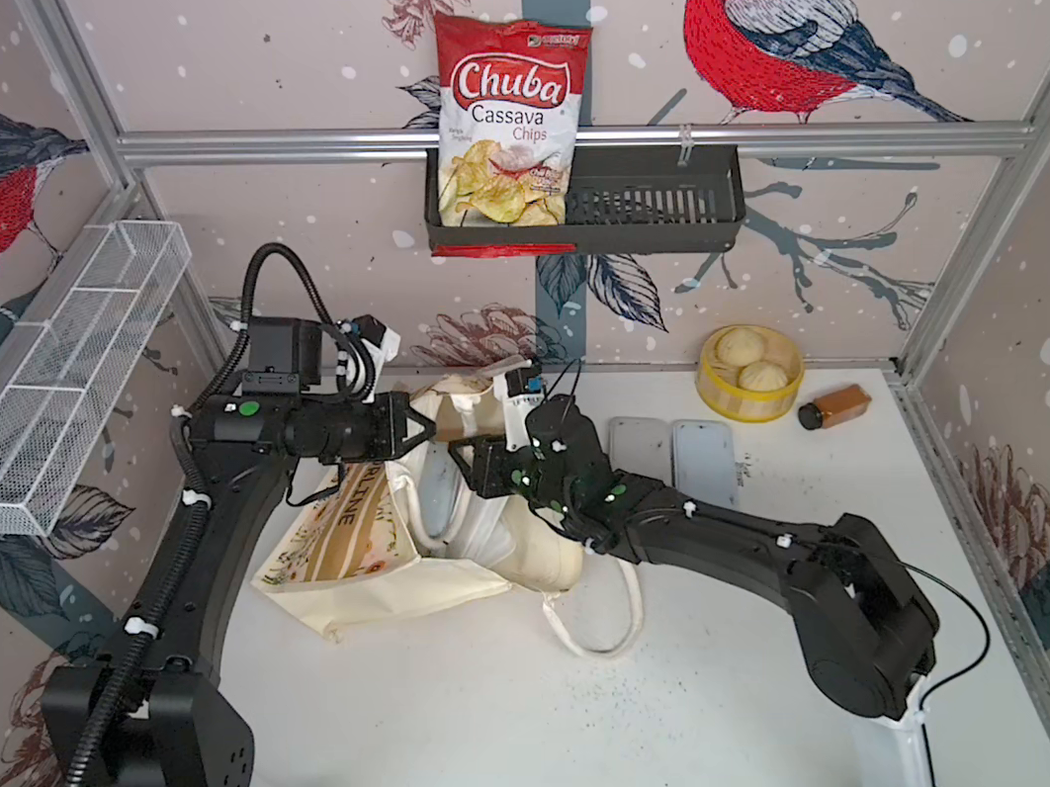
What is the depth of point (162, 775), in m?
0.45
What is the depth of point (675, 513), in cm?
65.7
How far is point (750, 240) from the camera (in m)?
1.10
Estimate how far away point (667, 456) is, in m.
1.08
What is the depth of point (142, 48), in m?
0.86
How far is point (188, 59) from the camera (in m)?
0.89
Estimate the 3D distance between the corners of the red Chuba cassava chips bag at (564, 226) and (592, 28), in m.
0.23
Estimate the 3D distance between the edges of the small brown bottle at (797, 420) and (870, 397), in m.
0.13
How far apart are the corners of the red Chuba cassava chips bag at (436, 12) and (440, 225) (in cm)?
23.9
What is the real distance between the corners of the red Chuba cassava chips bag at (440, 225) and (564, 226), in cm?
15.7
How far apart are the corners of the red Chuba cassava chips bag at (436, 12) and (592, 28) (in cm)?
18.4
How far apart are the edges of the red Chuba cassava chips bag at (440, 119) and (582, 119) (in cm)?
17.1
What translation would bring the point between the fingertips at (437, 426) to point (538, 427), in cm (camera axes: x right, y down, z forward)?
11.1, 0.1, -8.1
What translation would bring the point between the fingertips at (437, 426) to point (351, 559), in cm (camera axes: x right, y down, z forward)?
-9.7, 14.8, 0.5
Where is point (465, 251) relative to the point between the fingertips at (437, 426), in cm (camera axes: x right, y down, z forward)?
1.7, -23.0, 14.7
